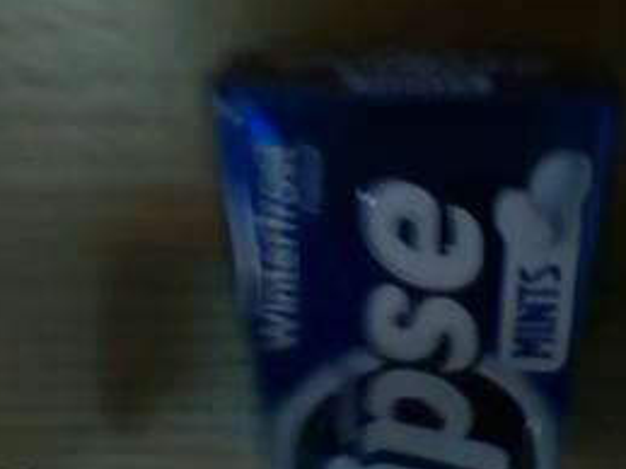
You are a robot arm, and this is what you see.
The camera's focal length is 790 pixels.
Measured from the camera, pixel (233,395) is 11.2cm away.
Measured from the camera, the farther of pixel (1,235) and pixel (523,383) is pixel (1,235).
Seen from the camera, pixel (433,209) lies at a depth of 7.5cm.
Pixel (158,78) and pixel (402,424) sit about 4.9cm from each other.
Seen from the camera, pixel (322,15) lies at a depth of 9.2cm.
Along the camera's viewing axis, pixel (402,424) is 8.4cm out.
